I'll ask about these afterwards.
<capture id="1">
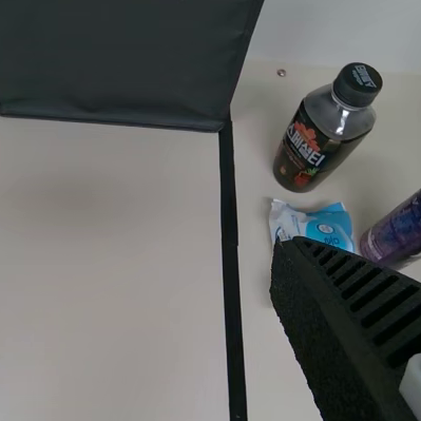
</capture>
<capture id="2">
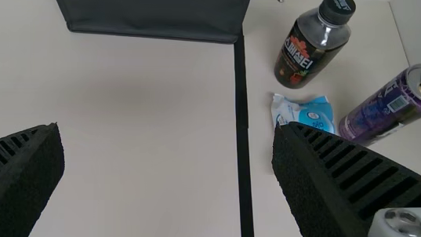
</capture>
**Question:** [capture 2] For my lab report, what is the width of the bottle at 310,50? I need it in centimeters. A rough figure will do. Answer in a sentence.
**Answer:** The width across the bottle at 310,50 works out to 8 centimetres.

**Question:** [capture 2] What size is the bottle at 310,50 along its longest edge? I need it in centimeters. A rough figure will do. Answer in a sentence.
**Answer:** Taking its longest dimension, the bottle at 310,50 measures about 16 centimetres.

